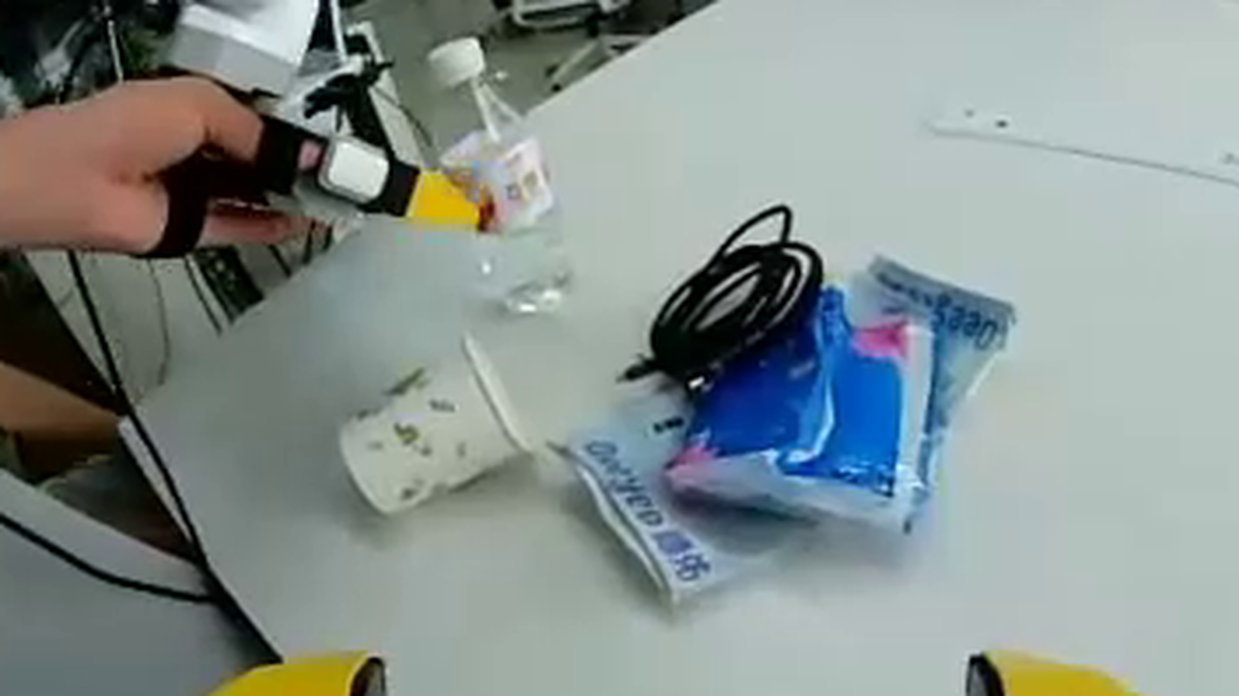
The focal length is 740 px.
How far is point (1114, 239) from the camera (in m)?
0.393
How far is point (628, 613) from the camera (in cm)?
28.3
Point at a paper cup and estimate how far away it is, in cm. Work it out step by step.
Position in the image: (446, 424)
Edges: (400, 384), (458, 488)
Size in the image = √((458 - 400)² + (488 - 384)²) = 119 px
Actual size ≈ 5.6 cm
Distance from the camera = focal length × actual size / size in the image = 740 × 5.6 / 119 = 34.8 cm
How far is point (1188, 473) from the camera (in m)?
0.258
